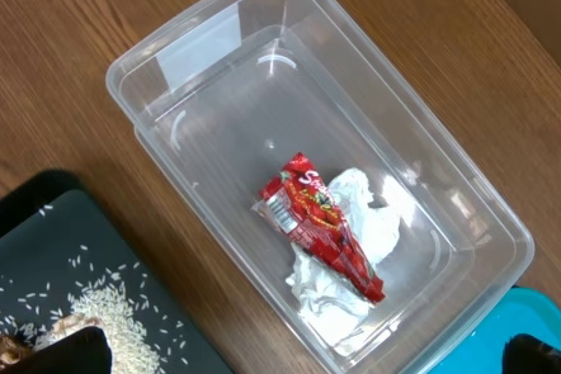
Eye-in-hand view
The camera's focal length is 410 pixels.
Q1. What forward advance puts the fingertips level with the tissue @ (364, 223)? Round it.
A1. 0.26 metres along the approach axis.

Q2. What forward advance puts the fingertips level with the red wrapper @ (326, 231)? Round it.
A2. 0.22 metres along the approach axis.

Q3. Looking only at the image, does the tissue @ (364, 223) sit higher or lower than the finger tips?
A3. In the image, the tissue @ (364, 223) appears higher than the finger tips.

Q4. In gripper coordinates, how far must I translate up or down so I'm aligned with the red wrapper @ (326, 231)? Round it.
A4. It's 0.09 metres down.

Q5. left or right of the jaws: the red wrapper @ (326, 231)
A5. right

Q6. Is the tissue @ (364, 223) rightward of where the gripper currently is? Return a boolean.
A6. true

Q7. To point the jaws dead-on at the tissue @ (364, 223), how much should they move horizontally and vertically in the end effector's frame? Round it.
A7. You'd move 0.05 metres right and 0.11 metres down.

